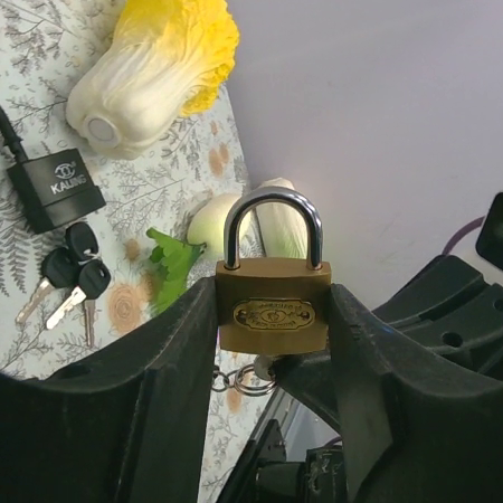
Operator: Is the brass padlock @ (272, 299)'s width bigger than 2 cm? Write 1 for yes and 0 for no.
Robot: 1
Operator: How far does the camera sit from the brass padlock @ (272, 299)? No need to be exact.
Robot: 14 cm
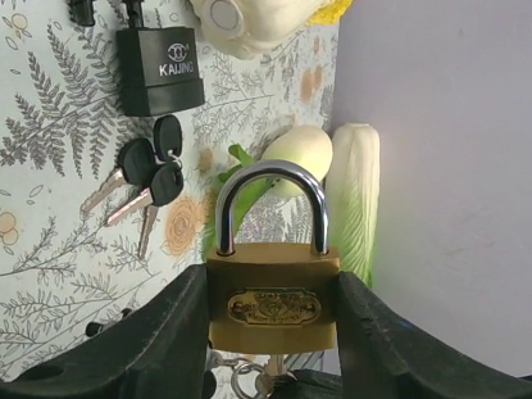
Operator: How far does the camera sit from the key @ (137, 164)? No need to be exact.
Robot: 31 cm
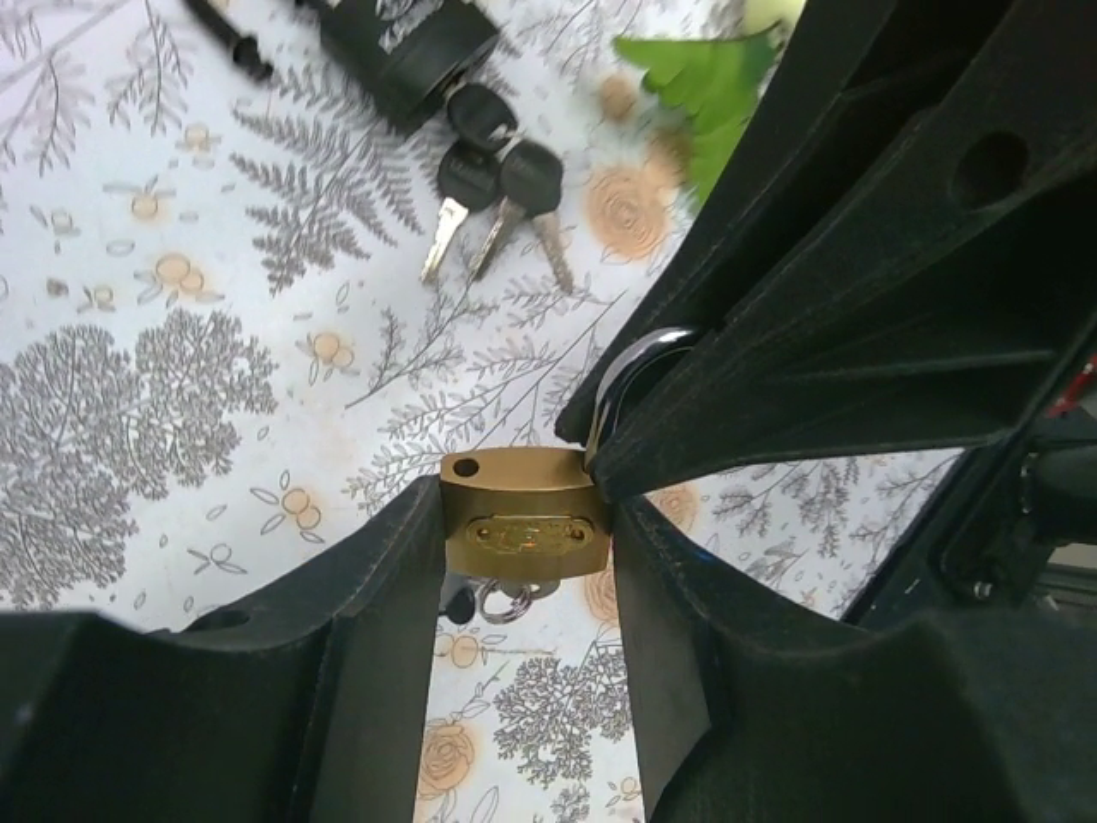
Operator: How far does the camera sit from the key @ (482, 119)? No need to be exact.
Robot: 27 cm
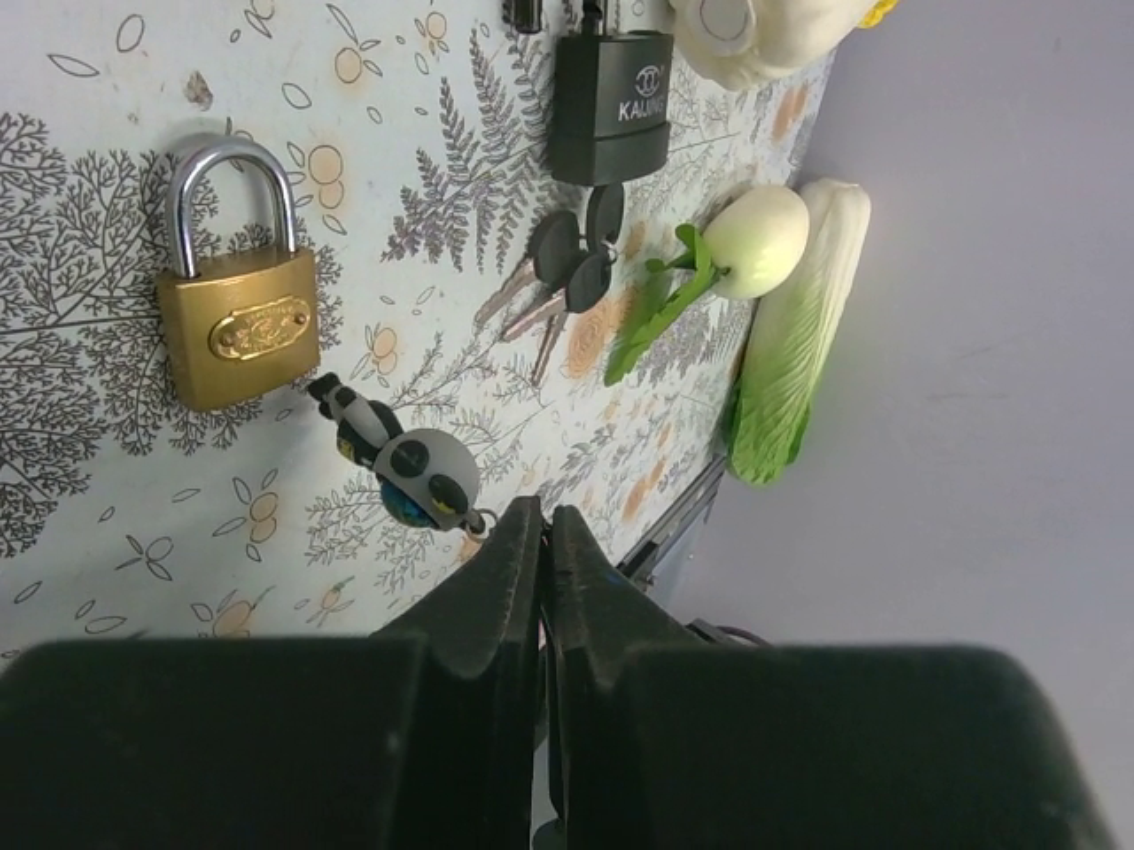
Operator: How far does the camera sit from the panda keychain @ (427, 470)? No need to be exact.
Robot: 17 cm
